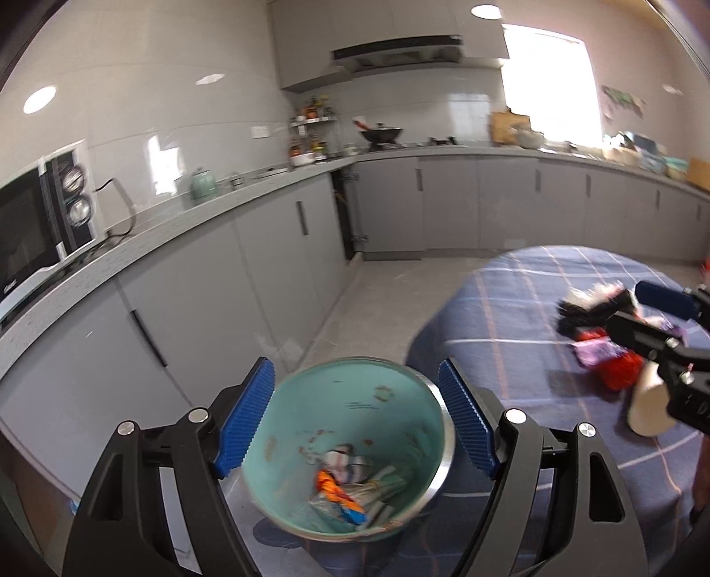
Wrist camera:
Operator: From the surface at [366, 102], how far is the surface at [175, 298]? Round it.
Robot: about 85 inches
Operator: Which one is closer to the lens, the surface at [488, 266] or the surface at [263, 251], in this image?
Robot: the surface at [488, 266]
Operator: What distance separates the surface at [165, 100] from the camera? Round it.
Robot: about 33 inches
